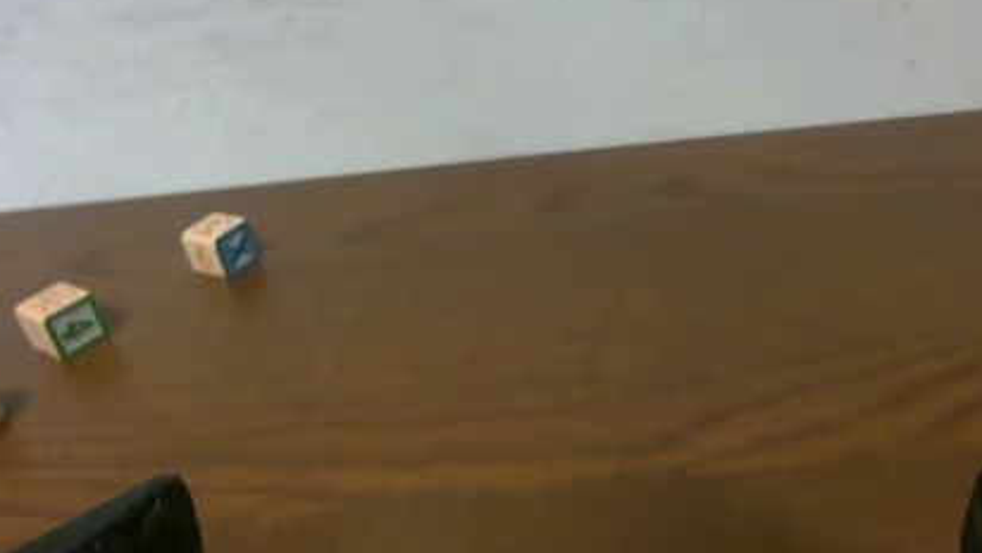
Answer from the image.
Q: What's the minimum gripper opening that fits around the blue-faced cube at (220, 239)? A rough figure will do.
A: 4cm
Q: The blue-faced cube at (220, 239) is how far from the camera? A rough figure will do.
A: 48cm
